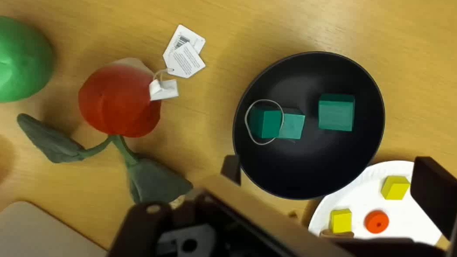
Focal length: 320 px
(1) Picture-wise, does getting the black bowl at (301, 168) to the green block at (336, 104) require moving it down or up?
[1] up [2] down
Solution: 1
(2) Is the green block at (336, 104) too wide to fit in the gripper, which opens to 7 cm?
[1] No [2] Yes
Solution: 1
